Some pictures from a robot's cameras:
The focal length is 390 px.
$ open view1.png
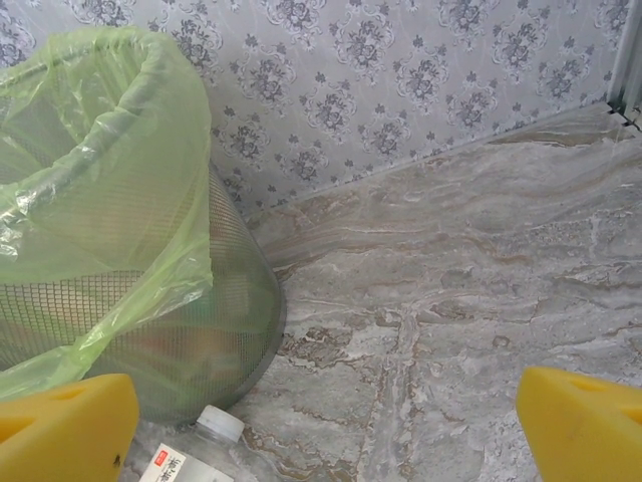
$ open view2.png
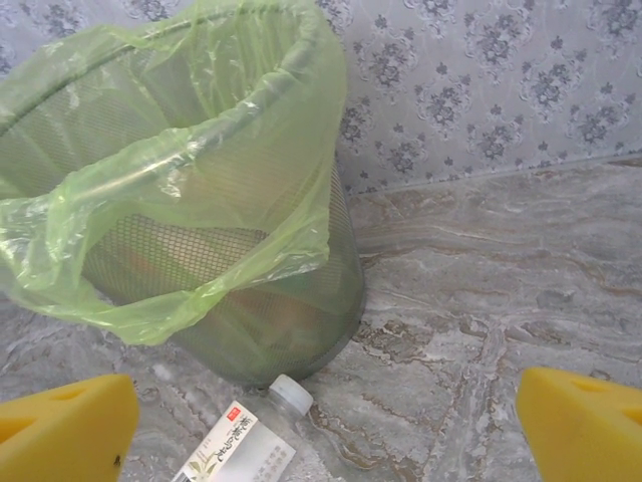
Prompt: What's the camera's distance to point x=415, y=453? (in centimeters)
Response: The camera is 32.1 cm from point x=415, y=453.

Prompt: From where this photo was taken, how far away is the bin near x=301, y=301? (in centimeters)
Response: Looks like 32.8 cm.

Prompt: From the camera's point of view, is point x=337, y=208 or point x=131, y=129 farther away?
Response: The more distant is point x=131, y=129.

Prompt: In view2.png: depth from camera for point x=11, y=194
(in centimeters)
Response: The camera is 25.4 cm from point x=11, y=194.

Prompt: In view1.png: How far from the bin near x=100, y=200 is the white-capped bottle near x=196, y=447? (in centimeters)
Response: Approximately 27.7 cm.

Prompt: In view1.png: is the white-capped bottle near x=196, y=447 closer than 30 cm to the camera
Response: No.

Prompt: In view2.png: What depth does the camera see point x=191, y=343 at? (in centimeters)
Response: Looks like 33.1 cm.

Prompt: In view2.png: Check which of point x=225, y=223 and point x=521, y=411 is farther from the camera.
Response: Point x=225, y=223 lies farther out.

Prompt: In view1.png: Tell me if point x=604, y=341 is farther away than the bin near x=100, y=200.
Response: Yes.

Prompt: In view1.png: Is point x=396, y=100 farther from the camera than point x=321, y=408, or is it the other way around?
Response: The more distant is point x=396, y=100.

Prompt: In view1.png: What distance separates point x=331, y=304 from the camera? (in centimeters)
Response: 42.6 cm or so.

